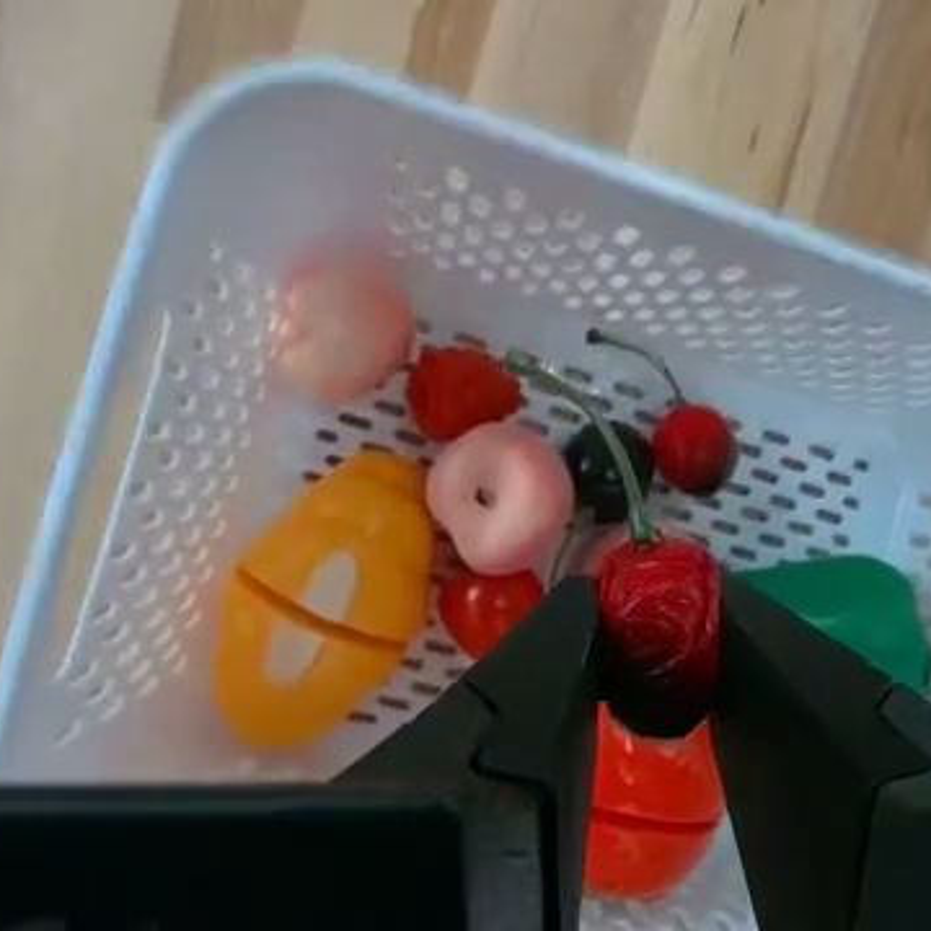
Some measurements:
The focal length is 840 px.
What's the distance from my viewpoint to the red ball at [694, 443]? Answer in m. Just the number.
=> 0.207
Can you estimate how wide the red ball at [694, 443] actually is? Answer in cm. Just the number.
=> 2.1
